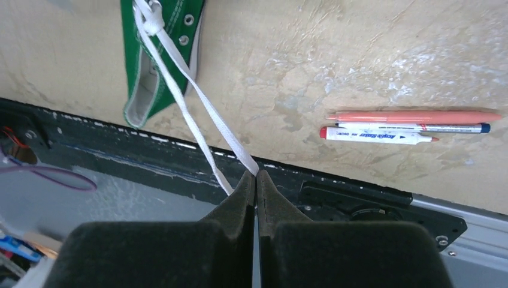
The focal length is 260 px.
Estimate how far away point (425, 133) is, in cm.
24.7
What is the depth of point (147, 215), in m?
0.497
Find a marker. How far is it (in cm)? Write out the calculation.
Position in the image: (332, 133)
Endpoints: (320, 132), (438, 139)
Span in the image = sqrt((438 - 320)**2 + (139 - 132)**2) = 118 px
Physical span ~ 11.2 cm
Distance from the camera = focal length * physical span / span in the image = 260 * 11.2 / 118 = 24.7 cm
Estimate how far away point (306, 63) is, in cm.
23.9
